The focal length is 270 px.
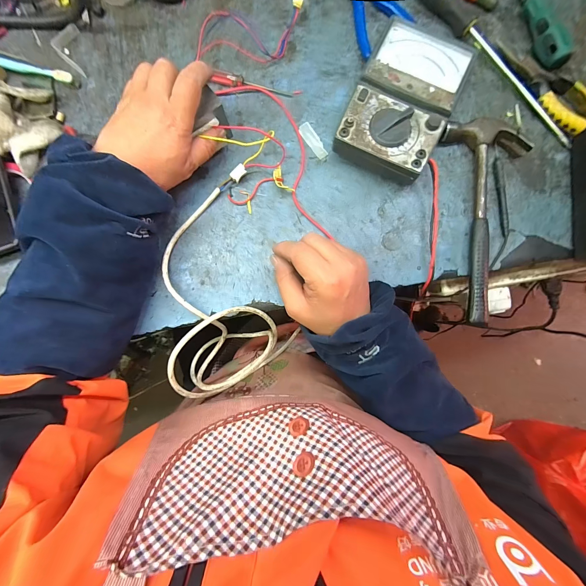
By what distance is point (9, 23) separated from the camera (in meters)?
0.376

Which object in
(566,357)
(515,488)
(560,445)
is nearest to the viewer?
(515,488)

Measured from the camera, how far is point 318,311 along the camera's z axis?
0.889 ft

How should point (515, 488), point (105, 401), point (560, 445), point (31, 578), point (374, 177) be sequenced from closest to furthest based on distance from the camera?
1. point (31, 578)
2. point (515, 488)
3. point (105, 401)
4. point (374, 177)
5. point (560, 445)

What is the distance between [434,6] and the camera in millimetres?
360

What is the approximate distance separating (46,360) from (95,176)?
0.572 ft

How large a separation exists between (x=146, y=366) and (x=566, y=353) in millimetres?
1682

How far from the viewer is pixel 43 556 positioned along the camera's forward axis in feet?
0.467

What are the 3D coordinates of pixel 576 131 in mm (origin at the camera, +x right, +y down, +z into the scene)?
(350, -200, 334)

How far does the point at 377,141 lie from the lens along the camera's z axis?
304 mm

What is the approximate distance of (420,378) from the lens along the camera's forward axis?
0.311 m

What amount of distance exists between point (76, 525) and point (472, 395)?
1.312 m

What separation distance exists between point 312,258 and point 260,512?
19.9cm

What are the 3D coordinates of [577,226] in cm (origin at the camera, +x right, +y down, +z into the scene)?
(34.2, -8.0, 32.5)

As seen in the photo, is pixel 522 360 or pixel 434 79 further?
pixel 522 360

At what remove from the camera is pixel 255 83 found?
35.8 centimetres

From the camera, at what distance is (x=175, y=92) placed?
0.868 feet

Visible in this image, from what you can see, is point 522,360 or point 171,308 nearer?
point 171,308

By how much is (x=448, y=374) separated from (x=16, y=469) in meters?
1.332

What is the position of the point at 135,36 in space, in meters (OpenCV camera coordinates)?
(-0.216, -0.352, 0.371)

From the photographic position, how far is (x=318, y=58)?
14.29 inches

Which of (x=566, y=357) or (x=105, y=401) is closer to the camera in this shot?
(x=105, y=401)

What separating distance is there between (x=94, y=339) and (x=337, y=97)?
40.4cm
